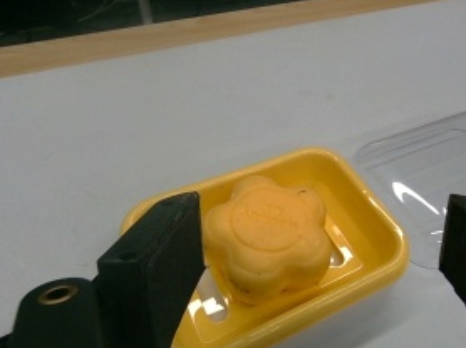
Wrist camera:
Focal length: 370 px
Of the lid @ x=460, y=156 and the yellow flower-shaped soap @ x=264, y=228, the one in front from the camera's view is the yellow flower-shaped soap.
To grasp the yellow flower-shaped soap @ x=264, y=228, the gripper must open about 2 inches.
